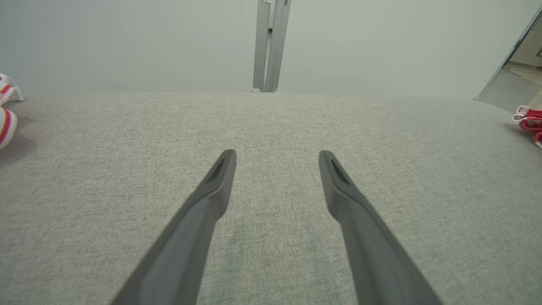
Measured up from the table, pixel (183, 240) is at 65 millimetres.
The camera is 130 millimetres above the table.
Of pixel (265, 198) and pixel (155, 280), pixel (265, 198) is lower.
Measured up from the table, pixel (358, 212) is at 72 millimetres.
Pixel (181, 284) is 62 millimetres above the table.
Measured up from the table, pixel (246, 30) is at 25 millimetres.
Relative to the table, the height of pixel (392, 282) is 75 millimetres.
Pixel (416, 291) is 76 millimetres above the table.
